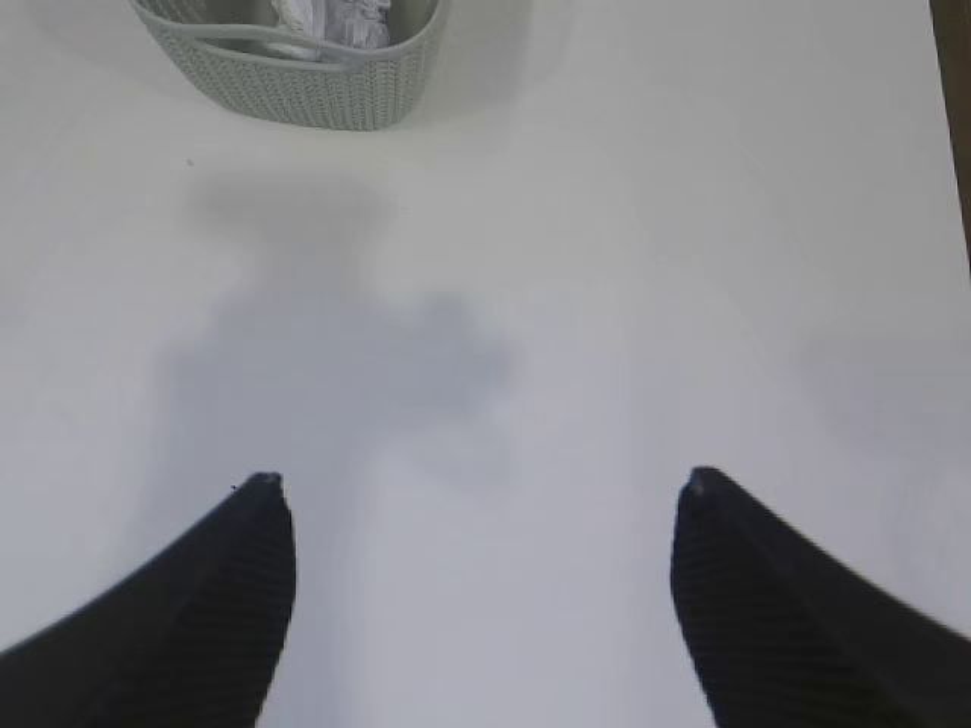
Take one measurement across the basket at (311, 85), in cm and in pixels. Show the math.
Physical size: about 12.7 cm
Edges: (176, 65), (433, 65)
Size in the image = 433 - 176 = 257 px
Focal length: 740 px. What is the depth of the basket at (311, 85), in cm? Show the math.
Depth = focal length * physical size / size in the image = 740 * 12.7 / 257 = 36.6 cm
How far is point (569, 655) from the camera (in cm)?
36.0
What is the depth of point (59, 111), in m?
0.416
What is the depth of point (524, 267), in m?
0.414
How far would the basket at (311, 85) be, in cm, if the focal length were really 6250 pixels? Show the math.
Depth = focal length * physical size / size in the image = 6250 * 12.7 / 257 = 308.9 cm
